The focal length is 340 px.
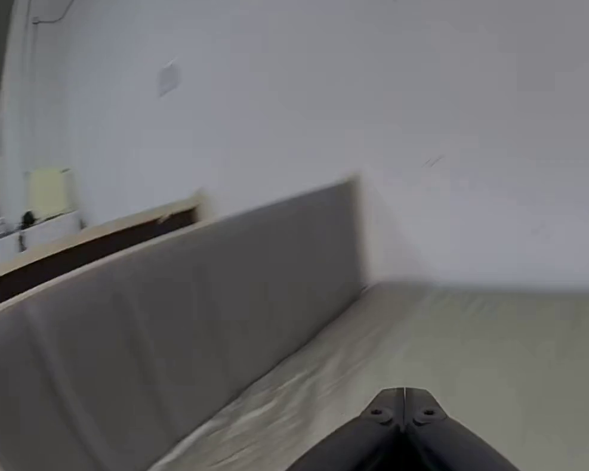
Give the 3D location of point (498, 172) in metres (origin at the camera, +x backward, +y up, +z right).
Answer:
(-0.831, 0.192, 0.573)

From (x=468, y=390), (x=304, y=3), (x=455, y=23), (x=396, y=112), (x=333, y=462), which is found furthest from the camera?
(x=304, y=3)

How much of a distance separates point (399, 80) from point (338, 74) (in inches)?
9.32

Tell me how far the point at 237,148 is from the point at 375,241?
0.774 meters

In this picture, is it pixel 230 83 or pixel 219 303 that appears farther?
pixel 230 83

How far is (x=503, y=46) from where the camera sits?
727 millimetres

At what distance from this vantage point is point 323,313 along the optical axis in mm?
908

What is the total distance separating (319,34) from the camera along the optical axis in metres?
1.117

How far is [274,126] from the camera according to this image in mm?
1345

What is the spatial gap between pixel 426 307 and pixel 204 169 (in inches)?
49.80

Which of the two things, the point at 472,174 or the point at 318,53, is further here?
the point at 318,53

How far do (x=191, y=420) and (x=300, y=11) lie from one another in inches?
52.92

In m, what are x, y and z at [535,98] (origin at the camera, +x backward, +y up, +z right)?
(-0.709, 0.397, 0.630)

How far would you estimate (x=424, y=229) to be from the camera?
102.9 cm

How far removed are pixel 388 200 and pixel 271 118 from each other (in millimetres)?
606

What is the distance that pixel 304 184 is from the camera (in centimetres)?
130.6

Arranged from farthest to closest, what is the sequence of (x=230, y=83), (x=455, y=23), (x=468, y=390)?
(x=230, y=83), (x=455, y=23), (x=468, y=390)

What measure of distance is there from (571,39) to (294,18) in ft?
3.245

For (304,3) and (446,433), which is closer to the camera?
(446,433)

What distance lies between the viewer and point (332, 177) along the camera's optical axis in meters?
1.216

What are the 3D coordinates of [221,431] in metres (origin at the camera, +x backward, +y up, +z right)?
(-0.625, -0.393, -0.175)

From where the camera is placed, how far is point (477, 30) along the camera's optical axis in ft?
2.508

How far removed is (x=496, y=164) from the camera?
83.0 centimetres
